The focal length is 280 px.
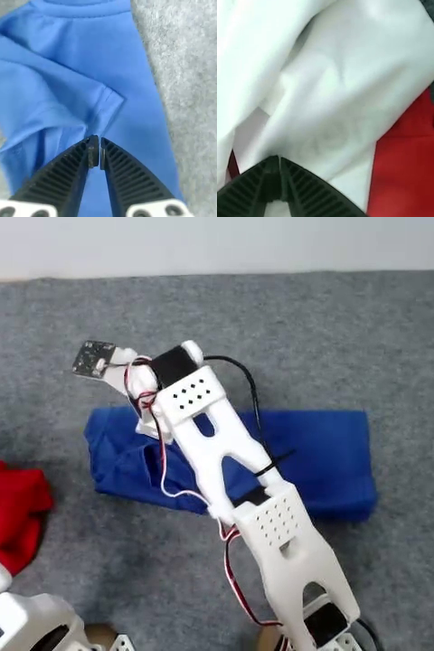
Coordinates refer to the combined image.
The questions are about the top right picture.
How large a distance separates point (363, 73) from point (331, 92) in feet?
0.054

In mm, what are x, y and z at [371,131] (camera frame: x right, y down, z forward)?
(22, 11, 139)

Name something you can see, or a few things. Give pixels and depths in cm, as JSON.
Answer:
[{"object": "red shirt", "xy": [432, 178], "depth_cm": 14.9}, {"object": "white shirt", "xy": [345, 91], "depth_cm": 12.5}]

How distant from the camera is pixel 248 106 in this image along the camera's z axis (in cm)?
11.2

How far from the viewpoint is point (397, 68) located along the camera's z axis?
5.09 inches

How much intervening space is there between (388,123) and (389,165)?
0.024m

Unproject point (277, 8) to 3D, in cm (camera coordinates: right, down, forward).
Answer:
(-1.9, -3.8, 10.8)

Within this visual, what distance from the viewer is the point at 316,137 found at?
135 millimetres

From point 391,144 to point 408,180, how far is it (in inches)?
0.77

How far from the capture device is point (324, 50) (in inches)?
4.87

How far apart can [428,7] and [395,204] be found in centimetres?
11.1

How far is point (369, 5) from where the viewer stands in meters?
0.126

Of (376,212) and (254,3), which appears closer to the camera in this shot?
(254,3)

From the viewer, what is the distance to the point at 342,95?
12.5 centimetres

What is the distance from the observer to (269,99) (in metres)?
0.122

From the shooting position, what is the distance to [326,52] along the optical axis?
4.88 inches
